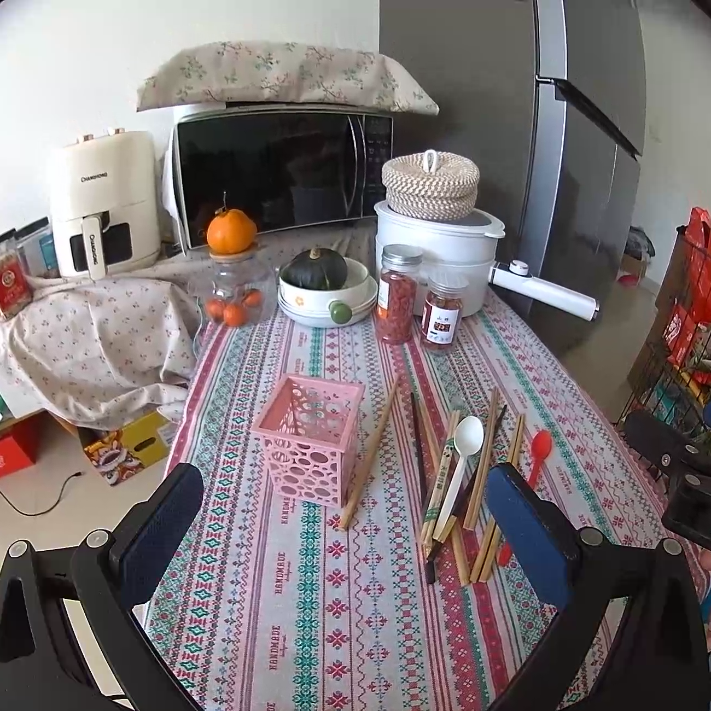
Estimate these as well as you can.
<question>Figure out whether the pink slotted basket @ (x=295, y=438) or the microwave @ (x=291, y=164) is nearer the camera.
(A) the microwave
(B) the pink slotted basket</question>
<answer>(B) the pink slotted basket</answer>
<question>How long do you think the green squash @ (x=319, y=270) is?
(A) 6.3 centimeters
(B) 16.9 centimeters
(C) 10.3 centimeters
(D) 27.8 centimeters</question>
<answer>(C) 10.3 centimeters</answer>
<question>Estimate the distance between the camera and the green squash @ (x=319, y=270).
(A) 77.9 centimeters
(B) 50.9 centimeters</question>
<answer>(B) 50.9 centimeters</answer>
